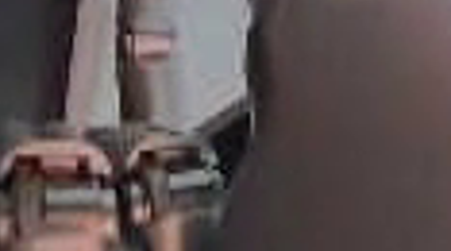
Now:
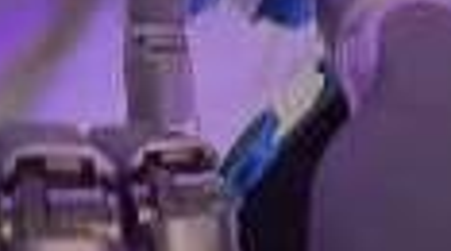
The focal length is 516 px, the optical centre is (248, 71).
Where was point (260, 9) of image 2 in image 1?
out of view
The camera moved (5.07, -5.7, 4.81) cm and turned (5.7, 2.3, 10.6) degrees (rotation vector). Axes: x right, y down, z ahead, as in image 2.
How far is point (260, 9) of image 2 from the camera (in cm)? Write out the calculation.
Same point in image 1: out of view, so can't triangulate
Depth by eye ≈ 17.2 cm
